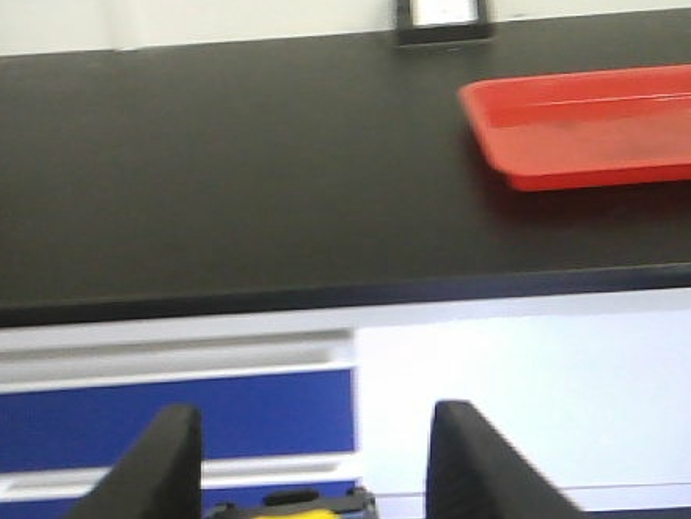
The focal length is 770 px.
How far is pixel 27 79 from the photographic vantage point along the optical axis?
1.163 metres

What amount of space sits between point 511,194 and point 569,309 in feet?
0.437

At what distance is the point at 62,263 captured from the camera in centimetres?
70.7

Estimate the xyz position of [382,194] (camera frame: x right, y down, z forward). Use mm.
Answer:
(37, -65, 776)

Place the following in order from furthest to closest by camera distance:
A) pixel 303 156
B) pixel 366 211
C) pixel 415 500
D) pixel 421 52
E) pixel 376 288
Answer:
pixel 415 500 > pixel 421 52 > pixel 303 156 > pixel 366 211 > pixel 376 288

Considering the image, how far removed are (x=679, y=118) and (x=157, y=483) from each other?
0.909m

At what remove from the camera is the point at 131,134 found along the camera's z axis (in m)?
0.955

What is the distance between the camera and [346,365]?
28.23 inches

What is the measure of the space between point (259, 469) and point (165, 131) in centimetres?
43.1

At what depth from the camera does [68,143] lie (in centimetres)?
94.4

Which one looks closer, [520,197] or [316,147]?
[520,197]

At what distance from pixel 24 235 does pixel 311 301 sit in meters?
0.311

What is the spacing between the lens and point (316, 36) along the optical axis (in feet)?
4.045

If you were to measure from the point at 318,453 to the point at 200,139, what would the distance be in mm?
400

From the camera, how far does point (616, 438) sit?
125.8 centimetres

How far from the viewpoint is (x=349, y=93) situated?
0.966 meters

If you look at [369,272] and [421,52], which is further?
[421,52]

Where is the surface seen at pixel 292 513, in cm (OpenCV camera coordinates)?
(-0.8, 4.0, 12.3)

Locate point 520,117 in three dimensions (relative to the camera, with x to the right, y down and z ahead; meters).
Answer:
(0.191, -0.155, 0.855)

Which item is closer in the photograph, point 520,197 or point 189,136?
point 520,197

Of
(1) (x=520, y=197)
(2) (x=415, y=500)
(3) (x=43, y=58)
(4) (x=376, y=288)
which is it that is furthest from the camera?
(2) (x=415, y=500)

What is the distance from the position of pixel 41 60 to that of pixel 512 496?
4.265ft

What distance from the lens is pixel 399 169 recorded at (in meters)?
0.768
